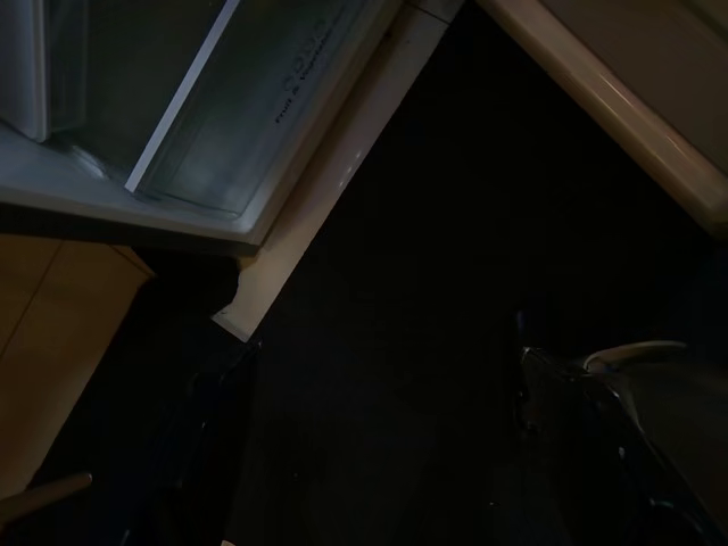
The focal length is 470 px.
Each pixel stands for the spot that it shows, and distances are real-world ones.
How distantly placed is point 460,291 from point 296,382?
0.31 meters

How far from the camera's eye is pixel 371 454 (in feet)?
2.46

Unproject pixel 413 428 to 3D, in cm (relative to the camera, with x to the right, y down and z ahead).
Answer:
(7.3, 24.8, 73.5)

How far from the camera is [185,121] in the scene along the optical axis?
478 millimetres

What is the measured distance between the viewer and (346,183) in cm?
75.0

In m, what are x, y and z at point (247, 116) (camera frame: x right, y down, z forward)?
(-0.153, -0.198, 0.591)

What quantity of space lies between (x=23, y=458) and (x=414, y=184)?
90.8 cm

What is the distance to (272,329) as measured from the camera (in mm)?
779

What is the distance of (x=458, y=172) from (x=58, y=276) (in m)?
0.76

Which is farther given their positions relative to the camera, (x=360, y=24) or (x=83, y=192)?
(x=360, y=24)

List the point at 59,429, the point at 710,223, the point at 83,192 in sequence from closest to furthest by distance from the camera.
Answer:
the point at 83,192
the point at 710,223
the point at 59,429

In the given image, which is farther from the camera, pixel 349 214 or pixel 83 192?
pixel 349 214

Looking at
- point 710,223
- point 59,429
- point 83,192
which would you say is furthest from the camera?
point 59,429

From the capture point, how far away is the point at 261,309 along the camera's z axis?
78.2 centimetres

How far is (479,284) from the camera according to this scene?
712 millimetres

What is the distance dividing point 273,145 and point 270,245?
0.18m

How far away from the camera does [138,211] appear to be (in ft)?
1.49

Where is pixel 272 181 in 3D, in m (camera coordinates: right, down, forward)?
(-0.140, -0.133, 0.686)

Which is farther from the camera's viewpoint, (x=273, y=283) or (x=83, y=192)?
(x=273, y=283)

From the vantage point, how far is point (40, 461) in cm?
88.5

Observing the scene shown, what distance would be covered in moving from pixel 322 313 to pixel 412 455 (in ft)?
0.88

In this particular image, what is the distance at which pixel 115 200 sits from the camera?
43.4 centimetres

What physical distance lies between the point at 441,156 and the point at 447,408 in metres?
0.39
